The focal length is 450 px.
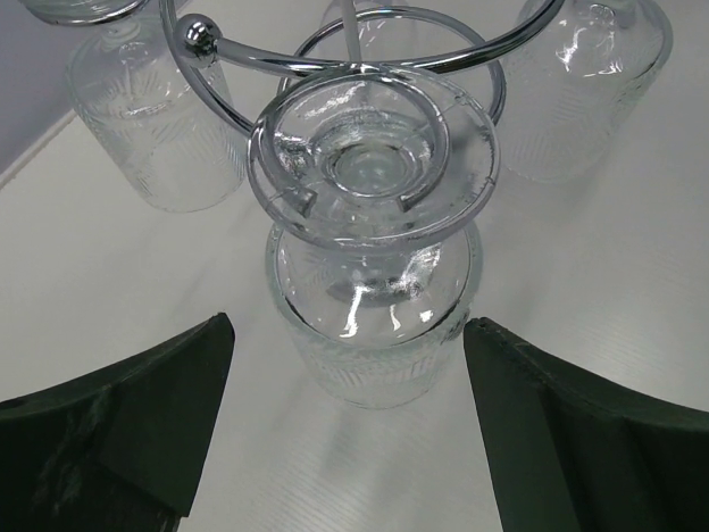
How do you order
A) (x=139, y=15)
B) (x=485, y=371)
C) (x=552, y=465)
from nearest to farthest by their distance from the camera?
(x=552, y=465)
(x=485, y=371)
(x=139, y=15)

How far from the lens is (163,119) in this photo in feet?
0.652

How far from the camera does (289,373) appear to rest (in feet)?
1.105

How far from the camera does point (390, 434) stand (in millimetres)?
313

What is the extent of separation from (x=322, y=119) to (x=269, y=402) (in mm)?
266

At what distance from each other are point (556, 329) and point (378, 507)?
18.2cm

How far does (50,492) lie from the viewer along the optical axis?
69 mm

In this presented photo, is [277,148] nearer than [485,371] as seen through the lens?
Yes

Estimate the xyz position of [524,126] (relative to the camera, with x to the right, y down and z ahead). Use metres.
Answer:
(0.086, -0.071, 0.225)

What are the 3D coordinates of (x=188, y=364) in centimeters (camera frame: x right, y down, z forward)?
(-4.4, 2.6, 11.7)

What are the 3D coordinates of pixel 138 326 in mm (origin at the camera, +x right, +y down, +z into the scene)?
(-177, 50, 363)

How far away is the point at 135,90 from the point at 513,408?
190 millimetres

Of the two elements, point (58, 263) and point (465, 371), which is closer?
point (465, 371)

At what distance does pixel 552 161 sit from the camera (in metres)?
0.237

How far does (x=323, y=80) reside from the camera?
11.3 centimetres

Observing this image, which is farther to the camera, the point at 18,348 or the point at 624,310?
the point at 18,348

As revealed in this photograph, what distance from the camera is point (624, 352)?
32.0cm

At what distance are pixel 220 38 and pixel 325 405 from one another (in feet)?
0.856

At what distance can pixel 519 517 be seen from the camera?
0.105 meters

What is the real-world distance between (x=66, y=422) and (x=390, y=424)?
0.269 meters

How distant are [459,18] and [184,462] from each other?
49.7cm

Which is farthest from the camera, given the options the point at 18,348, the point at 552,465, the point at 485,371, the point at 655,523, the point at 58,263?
the point at 58,263

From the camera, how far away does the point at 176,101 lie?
0.641 ft
